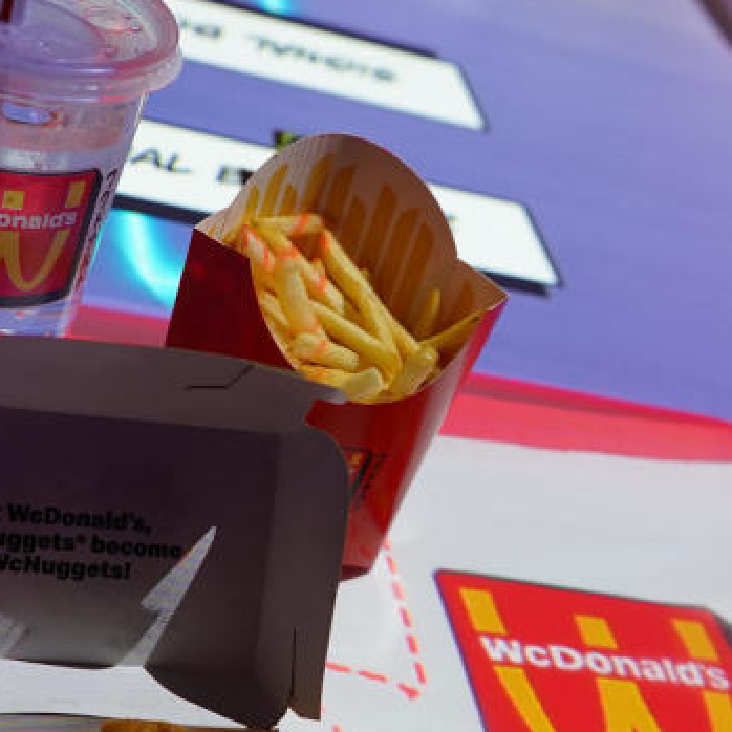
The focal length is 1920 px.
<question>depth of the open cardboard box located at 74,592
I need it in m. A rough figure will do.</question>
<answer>0.52 m.</answer>
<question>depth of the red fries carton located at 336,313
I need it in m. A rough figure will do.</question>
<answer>0.56 m.</answer>
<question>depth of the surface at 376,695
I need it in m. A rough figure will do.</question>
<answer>0.56 m.</answer>
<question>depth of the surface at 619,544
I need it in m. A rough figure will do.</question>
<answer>0.66 m.</answer>
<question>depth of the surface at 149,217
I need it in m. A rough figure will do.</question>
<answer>0.72 m.</answer>
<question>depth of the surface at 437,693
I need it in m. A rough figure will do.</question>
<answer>0.57 m.</answer>
